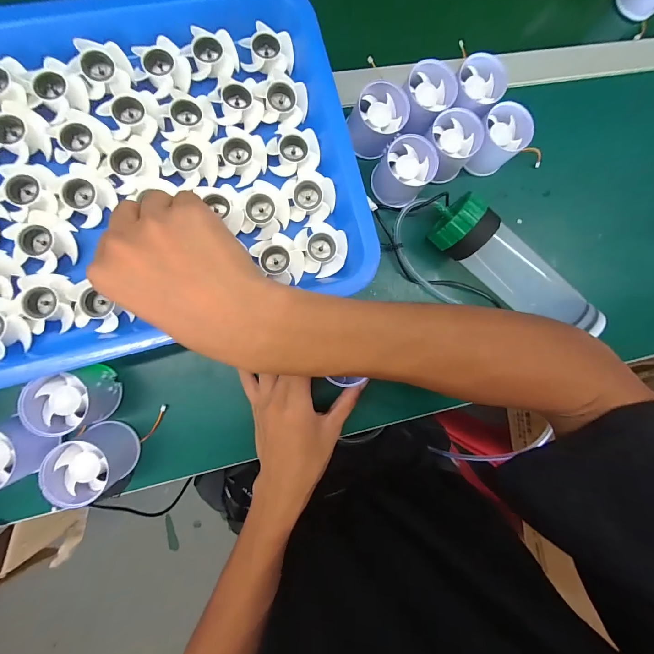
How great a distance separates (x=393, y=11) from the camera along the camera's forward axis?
2.962ft

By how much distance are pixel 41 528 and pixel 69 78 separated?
778 millimetres

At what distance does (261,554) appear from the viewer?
29.4 cm

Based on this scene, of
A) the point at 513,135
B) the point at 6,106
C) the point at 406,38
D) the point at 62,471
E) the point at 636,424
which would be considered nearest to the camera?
the point at 636,424

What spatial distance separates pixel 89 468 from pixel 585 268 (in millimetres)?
615

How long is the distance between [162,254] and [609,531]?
277mm

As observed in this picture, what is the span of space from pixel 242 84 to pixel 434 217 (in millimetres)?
231

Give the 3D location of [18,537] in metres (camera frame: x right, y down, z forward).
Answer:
(-0.545, 0.370, 0.582)

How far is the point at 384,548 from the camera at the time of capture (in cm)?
28.8

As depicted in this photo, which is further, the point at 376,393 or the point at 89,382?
the point at 376,393

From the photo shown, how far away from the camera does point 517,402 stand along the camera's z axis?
0.672 ft

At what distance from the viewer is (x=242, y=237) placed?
259 millimetres

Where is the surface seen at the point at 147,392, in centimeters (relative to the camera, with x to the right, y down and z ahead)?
(-17.7, 6.3, 31.8)

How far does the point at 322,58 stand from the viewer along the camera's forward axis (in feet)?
0.806

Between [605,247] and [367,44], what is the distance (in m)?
1.008

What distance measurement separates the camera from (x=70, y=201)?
0.775 ft

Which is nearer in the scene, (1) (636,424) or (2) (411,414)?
(1) (636,424)

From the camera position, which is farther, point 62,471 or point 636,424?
point 62,471

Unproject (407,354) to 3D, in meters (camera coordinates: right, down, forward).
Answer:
(0.048, 0.015, 0.191)

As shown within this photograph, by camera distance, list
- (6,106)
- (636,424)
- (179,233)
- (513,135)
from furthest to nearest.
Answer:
(513,135)
(6,106)
(636,424)
(179,233)

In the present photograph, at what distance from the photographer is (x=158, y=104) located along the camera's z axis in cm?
24.6

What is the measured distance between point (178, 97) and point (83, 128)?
0.076 meters

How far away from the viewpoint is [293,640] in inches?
10.44
